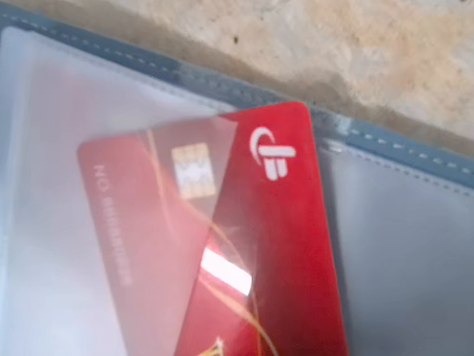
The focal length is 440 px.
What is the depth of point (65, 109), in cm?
10.6
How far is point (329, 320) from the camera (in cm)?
10.0
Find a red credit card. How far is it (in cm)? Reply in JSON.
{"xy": [203, 191], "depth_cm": 9.8}
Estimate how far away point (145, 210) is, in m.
0.103
